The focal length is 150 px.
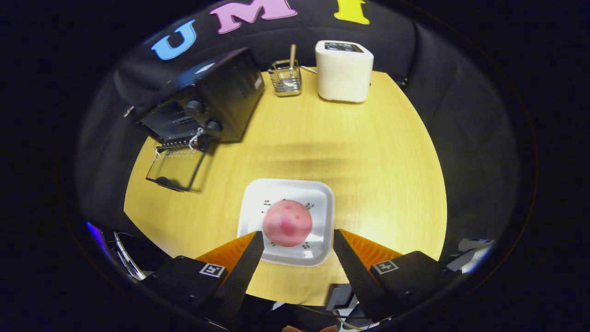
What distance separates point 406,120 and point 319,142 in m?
0.23

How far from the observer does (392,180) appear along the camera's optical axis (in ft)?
0.74

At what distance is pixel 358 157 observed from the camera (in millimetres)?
257

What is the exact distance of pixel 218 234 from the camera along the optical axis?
24.0 centimetres

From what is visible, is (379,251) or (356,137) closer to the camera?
(379,251)

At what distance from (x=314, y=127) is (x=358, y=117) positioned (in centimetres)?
10.7

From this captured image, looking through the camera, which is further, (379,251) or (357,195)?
(357,195)

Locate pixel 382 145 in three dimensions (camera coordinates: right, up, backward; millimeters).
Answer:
(163, 60, -259)

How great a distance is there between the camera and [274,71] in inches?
12.29

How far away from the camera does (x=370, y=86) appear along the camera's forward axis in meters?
0.35

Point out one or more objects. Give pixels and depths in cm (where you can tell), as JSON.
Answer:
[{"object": "black toaster oven", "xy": [207, 98], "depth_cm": 18.8}, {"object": "white square plate", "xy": [318, 198], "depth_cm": 23.9}, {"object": "white pop-up toaster", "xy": [345, 71], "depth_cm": 23.5}, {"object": "small wire basket", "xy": [286, 78]}, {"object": "yellow wooden table", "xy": [369, 152], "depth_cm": 25.8}]

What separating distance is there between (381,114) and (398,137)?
0.259 feet

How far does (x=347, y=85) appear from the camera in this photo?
272 millimetres

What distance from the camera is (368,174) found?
0.24m

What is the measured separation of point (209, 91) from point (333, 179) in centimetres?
27.6

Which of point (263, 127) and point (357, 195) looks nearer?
point (357, 195)

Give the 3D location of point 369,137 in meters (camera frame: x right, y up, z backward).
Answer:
(0.141, 0.080, -0.271)

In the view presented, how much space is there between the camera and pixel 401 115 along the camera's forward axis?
28.2cm
